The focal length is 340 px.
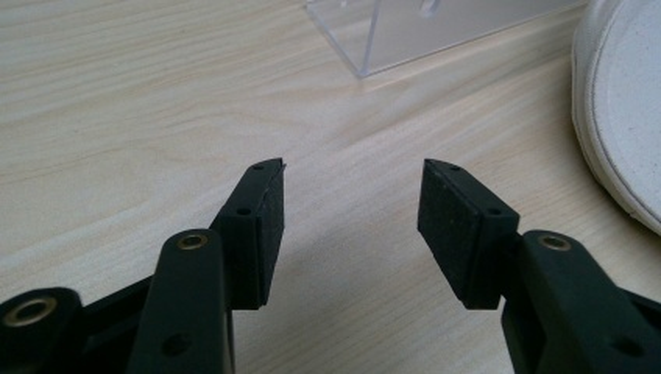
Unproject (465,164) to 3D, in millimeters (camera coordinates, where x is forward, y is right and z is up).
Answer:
(154, 61, 10)

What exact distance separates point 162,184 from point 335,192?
7.1cm

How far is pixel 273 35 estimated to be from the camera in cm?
18.6

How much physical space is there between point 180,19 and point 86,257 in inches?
5.32

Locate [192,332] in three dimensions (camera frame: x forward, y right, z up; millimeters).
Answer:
(49, -20, -21)

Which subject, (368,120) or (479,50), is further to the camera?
(479,50)

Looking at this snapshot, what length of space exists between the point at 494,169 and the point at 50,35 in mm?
231

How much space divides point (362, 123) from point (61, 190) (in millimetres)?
129

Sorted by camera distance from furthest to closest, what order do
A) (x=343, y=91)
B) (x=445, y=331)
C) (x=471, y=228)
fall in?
1. (x=343, y=91)
2. (x=445, y=331)
3. (x=471, y=228)

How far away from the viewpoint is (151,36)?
0.178 metres

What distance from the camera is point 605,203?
152mm

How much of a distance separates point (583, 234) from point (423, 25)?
140 millimetres

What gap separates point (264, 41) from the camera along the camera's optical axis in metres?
0.183

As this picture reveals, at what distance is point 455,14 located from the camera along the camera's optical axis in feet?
0.680

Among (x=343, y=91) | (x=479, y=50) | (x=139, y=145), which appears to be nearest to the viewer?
(x=139, y=145)

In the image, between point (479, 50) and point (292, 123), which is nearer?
point (292, 123)

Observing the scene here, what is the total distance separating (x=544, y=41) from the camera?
0.201m

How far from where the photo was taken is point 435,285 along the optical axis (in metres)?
0.127

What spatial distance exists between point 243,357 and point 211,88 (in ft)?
0.399

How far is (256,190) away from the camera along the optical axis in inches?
3.44

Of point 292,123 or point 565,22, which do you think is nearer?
point 292,123

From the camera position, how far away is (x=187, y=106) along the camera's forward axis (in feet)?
0.520

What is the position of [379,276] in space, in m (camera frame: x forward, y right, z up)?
(0.127, 0.018, -0.034)
